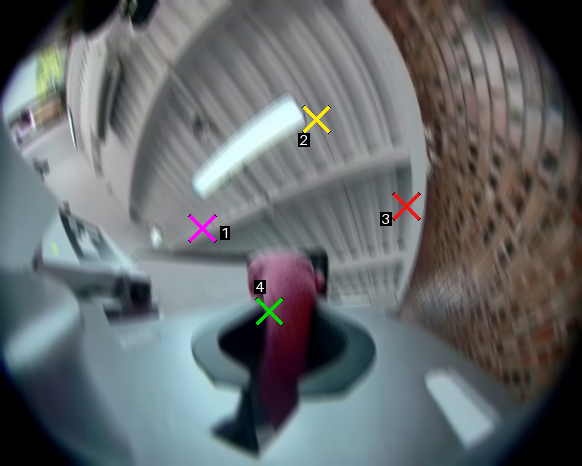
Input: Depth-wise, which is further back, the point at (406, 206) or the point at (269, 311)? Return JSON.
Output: {"answer": "point at (406, 206)"}
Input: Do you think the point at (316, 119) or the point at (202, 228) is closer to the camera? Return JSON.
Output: {"answer": "point at (316, 119)"}
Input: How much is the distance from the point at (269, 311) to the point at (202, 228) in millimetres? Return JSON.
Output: {"answer_mm": 2661}
